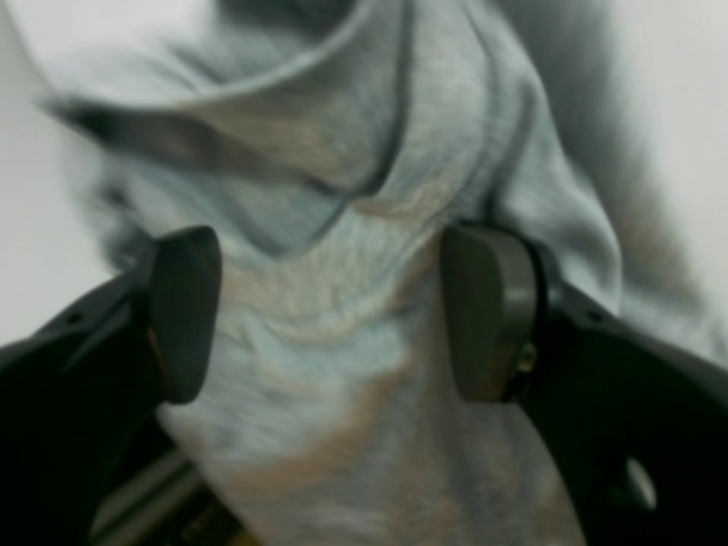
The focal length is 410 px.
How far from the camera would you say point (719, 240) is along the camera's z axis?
0.358 feet

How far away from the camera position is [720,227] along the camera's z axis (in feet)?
0.36

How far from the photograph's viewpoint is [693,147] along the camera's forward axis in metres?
0.11

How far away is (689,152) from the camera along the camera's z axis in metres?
0.11
